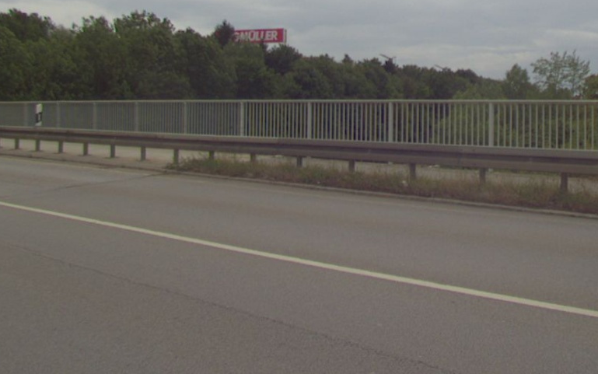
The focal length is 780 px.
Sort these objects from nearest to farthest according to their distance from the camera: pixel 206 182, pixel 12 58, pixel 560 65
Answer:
1. pixel 206 182
2. pixel 560 65
3. pixel 12 58

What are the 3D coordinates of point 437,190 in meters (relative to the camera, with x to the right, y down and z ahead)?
(2.00, 0.06, 11.08)

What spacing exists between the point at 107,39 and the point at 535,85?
47128mm

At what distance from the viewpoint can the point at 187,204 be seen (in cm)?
1111

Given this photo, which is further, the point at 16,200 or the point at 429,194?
the point at 16,200

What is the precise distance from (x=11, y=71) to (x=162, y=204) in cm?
5945

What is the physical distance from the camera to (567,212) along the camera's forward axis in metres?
9.19

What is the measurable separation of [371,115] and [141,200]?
629 cm

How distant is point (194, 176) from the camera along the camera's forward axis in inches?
575

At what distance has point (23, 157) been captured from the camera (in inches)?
776

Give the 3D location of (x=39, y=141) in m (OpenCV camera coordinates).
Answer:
(-6.90, -1.25, 21.89)

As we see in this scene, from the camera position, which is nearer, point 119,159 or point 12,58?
point 119,159

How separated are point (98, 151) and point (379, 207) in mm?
12155

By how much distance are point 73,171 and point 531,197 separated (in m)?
9.77

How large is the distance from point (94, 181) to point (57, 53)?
2327 inches

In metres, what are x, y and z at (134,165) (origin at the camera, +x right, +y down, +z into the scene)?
(-3.35, -0.47, 16.68)

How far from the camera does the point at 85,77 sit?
72859 mm

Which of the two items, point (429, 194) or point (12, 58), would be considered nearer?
point (429, 194)

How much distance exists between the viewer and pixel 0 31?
67580 millimetres

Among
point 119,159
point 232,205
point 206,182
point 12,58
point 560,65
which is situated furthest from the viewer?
point 12,58

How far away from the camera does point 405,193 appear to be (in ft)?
36.7

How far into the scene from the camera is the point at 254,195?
38.6 feet

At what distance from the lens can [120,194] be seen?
1232 centimetres
